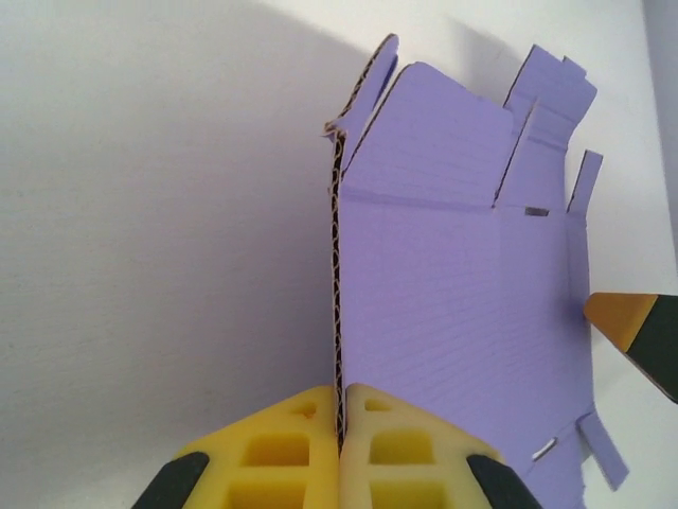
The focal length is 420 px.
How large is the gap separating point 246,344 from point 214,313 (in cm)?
1.4

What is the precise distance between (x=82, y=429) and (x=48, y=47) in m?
0.092

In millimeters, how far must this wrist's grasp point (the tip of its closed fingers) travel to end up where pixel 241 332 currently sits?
47

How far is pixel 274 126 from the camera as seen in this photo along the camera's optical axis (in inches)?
5.63

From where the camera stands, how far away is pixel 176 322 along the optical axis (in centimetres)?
11.4

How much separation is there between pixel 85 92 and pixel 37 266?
4.5 centimetres

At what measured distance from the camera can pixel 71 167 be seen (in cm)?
10.1

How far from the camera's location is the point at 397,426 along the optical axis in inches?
2.83

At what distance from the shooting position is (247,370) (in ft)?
0.418

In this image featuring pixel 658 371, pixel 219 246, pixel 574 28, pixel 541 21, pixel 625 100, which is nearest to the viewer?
pixel 219 246

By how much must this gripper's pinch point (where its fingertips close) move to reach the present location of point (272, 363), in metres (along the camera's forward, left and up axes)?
(0.041, 0.022, 0.000)

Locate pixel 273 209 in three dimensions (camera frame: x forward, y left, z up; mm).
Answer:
(140, 21, 15)

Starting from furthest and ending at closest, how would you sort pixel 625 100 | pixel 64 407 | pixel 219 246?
pixel 625 100 > pixel 219 246 > pixel 64 407

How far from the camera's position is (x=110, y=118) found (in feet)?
0.354

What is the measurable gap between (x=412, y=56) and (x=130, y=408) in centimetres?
18.9

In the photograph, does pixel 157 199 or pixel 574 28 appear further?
pixel 574 28

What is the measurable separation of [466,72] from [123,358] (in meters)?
0.226

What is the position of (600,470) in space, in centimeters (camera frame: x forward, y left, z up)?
(30.7, -19.8, -16.1)

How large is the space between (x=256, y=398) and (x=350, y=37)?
14.6 centimetres

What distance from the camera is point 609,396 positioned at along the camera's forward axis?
13.36 inches

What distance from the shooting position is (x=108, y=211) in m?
0.106

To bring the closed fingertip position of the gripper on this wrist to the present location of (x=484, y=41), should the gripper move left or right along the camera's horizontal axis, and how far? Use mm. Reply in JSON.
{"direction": "right", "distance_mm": 91}

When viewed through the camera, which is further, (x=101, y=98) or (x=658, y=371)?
(x=658, y=371)

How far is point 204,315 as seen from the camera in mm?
120

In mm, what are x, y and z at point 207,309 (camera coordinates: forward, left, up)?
(121, 37, -16)

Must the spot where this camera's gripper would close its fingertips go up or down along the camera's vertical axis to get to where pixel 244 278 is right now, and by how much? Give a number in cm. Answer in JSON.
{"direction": "up", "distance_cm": 2.7}

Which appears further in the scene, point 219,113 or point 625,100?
point 625,100
